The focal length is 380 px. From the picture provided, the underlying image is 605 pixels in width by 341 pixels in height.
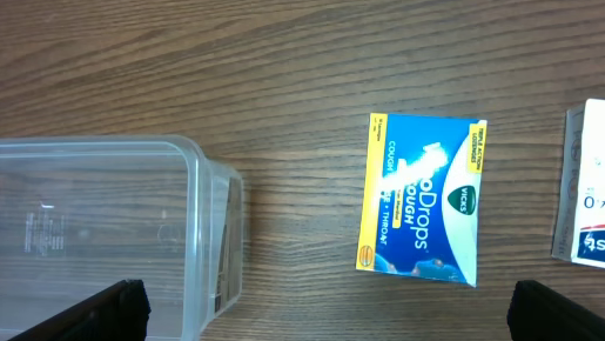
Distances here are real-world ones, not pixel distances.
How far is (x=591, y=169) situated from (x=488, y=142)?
0.226 ft

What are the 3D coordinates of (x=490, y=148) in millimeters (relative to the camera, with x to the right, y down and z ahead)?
(142, -16, 280)

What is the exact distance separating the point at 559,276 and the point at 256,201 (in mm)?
234

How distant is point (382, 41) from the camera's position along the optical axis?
0.306 m

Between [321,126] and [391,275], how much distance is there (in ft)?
0.425

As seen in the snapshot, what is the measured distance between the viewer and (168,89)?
34.6 centimetres

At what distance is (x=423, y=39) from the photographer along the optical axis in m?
0.299

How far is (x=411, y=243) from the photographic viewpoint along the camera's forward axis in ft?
0.850

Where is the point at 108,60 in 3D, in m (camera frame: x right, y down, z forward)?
(-0.181, -0.103, 0.363)

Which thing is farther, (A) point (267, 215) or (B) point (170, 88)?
(B) point (170, 88)

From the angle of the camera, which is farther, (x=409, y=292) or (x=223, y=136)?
(x=223, y=136)

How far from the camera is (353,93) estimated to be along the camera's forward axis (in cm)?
30.8

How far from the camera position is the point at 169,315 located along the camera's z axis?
0.326m

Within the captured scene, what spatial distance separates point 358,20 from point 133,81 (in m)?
0.210

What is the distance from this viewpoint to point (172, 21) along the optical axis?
0.352m

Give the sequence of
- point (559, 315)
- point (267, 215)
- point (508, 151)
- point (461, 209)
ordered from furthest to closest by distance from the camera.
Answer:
point (267, 215), point (508, 151), point (461, 209), point (559, 315)

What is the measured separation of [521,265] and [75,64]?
16.68 inches

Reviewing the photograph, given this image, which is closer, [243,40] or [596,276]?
[596,276]

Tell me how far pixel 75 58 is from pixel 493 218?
15.65 inches

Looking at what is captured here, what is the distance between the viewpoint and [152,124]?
1.136ft

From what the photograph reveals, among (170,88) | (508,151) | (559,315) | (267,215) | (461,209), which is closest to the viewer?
(559,315)

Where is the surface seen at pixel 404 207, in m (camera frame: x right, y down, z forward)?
(0.071, 0.026, 0.261)

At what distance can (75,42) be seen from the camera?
0.373 meters
